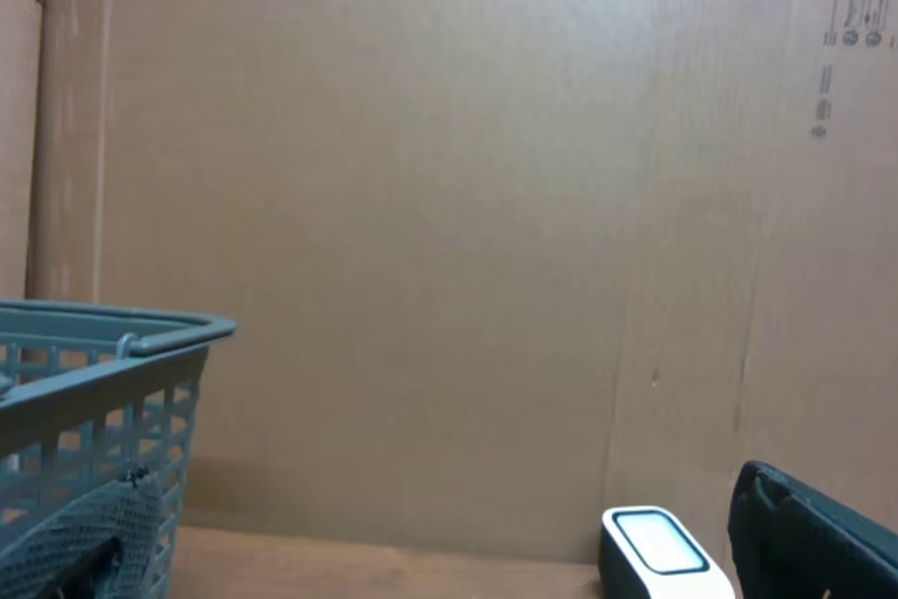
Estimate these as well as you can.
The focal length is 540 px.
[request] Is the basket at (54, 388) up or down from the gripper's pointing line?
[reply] down
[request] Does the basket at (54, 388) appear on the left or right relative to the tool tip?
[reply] left
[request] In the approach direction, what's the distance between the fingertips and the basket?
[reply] 118 millimeters
